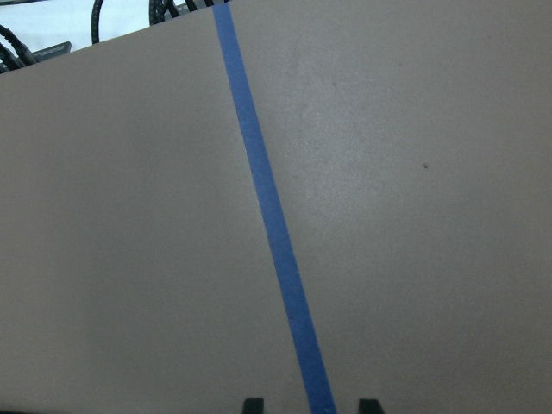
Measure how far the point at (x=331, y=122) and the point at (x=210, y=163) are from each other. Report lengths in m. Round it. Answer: I'd say 0.07 m.
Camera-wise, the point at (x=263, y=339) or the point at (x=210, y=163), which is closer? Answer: Pretty sure it's the point at (x=263, y=339).
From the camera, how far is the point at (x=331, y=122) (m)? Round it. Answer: Roughly 0.21 m.
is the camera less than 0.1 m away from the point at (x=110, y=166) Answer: no
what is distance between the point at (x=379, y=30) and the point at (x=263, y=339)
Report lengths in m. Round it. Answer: It's about 0.17 m.
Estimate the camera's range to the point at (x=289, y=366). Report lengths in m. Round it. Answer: Depth: 0.17 m.
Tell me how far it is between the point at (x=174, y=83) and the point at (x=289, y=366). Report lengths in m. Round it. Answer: Roughly 0.16 m in a straight line.
